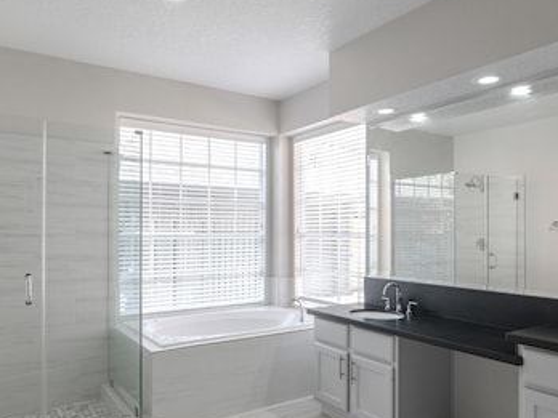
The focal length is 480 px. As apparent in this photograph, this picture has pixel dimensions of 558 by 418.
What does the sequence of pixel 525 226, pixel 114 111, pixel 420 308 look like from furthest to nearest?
pixel 114 111 > pixel 420 308 > pixel 525 226

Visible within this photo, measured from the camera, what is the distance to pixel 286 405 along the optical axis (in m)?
3.68

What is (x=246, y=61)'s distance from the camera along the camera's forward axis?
3883mm

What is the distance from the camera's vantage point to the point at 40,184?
3551 mm

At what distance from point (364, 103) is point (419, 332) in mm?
1577

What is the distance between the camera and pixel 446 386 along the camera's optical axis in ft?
9.92

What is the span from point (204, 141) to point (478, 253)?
283cm

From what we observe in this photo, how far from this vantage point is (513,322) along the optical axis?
2666 millimetres

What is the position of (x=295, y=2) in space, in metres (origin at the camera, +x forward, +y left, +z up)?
(2.88, -0.11, 1.21)

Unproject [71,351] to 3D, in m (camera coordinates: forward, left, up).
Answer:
(3.68, 1.58, -1.10)

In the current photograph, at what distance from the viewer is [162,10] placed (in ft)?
9.99

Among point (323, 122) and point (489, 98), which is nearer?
point (489, 98)

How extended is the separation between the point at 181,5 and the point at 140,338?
2.28 metres

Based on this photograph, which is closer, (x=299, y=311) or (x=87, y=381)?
(x=87, y=381)

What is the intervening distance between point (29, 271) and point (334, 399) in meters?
2.36

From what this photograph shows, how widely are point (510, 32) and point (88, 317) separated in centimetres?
347

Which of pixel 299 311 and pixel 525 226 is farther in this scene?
pixel 299 311

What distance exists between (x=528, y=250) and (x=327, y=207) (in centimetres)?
222

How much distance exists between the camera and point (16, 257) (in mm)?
3453

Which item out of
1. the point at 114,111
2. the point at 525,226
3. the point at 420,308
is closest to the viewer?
the point at 525,226

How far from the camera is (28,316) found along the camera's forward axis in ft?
11.3

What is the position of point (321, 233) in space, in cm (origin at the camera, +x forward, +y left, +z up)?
(468, -43, -25)

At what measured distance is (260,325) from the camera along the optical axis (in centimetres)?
462
